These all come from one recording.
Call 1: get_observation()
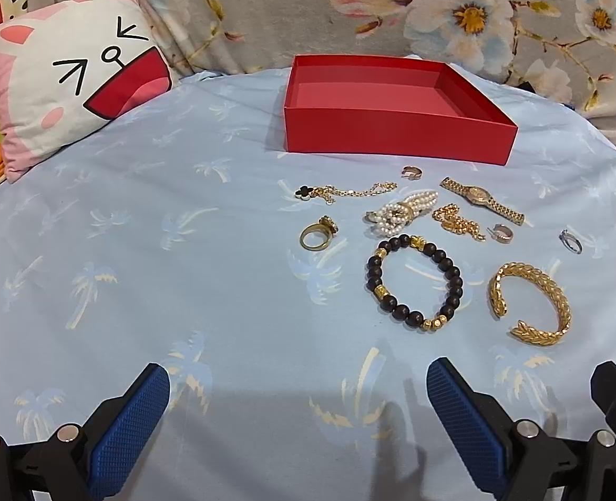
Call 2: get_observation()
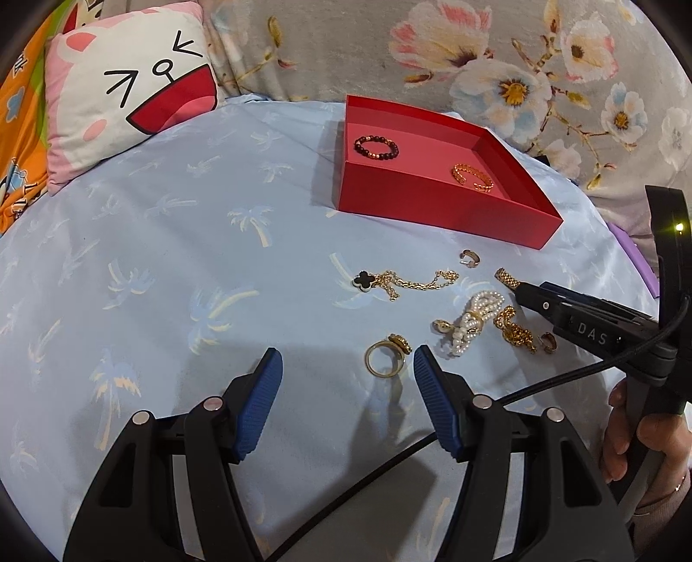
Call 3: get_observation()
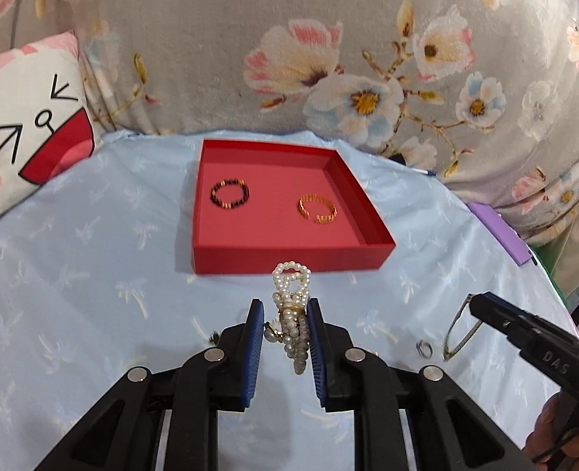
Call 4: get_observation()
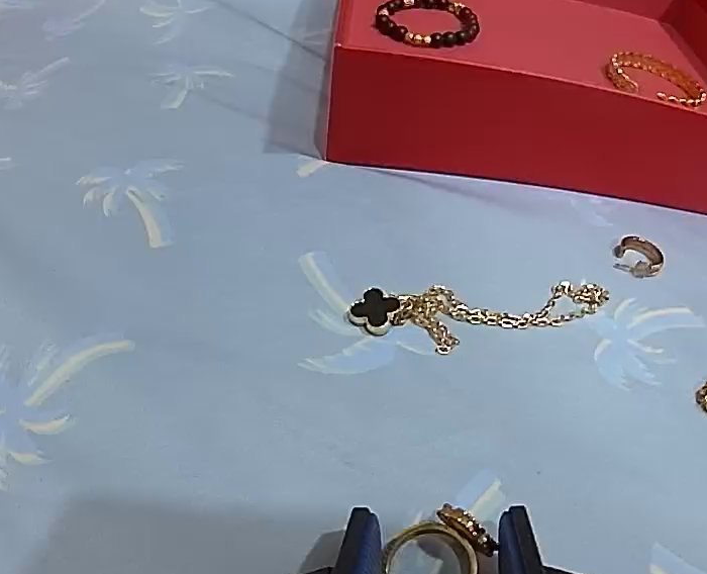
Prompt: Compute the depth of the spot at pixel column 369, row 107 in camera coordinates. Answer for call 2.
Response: About 13.5 inches.

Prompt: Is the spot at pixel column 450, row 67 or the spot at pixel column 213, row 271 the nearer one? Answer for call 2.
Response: That would be the spot at pixel column 213, row 271.

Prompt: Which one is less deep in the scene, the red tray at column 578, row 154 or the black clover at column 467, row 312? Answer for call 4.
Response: The black clover is closer to the camera.

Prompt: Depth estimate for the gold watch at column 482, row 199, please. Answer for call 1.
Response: The gold watch at column 482, row 199 sits about 9.4 inches away.

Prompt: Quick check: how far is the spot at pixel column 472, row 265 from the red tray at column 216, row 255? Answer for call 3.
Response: Just about 18.0 inches.

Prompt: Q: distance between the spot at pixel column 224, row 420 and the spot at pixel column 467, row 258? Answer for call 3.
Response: ~19.1 inches

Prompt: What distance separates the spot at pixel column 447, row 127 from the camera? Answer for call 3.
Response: Roughly 20.5 inches.

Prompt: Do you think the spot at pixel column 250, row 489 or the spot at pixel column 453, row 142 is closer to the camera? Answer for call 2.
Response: The spot at pixel column 250, row 489 is the nearer one.

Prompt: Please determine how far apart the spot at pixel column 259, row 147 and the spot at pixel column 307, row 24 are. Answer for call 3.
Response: ~10.2 inches

